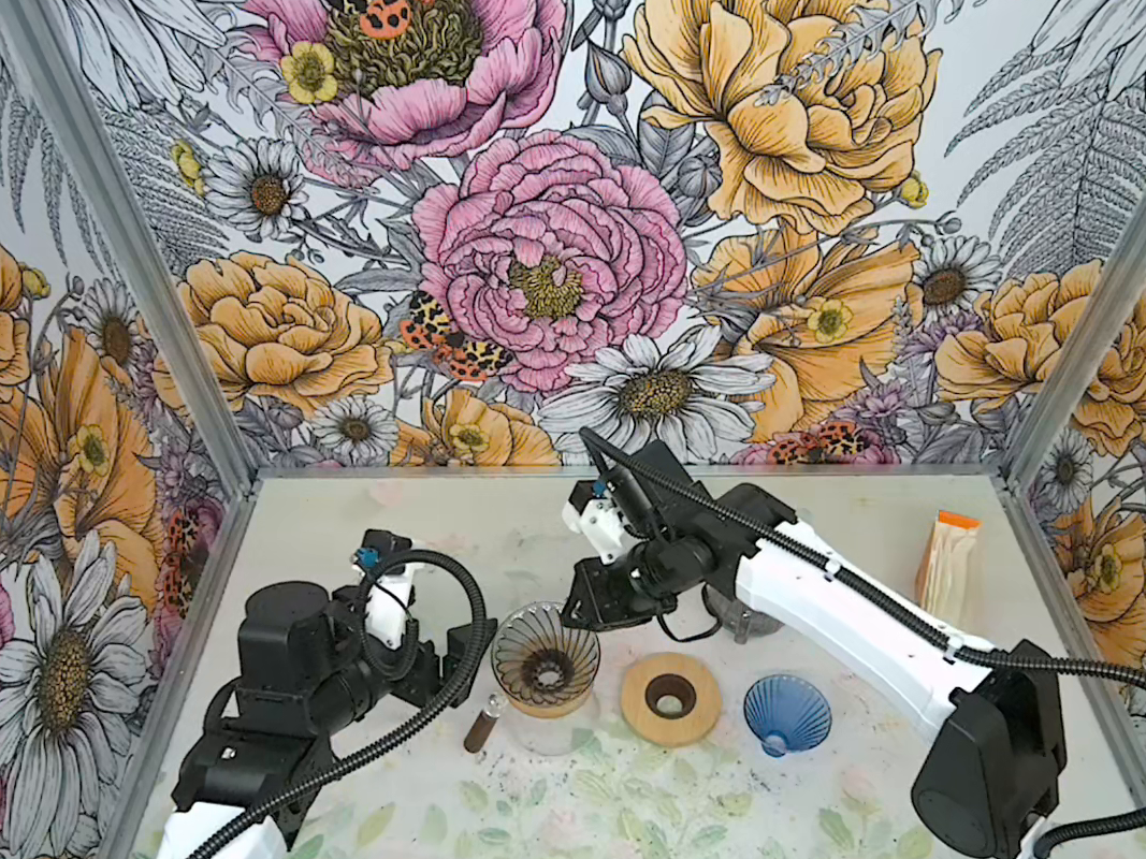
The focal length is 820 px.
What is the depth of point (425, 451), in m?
1.255
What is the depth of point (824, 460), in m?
1.276
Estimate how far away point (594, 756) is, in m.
0.947
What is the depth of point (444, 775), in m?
0.934
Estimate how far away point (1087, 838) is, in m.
0.533
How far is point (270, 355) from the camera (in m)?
1.123
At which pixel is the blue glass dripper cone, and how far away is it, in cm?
(785, 714), 93.9 cm
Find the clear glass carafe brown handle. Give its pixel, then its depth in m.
(562, 732), 0.962 m
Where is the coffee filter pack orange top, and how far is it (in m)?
(946, 569), 1.015 m
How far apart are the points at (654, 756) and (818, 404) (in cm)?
57.6
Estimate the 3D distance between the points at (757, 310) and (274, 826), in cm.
84.5
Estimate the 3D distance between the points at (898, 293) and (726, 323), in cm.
22.1
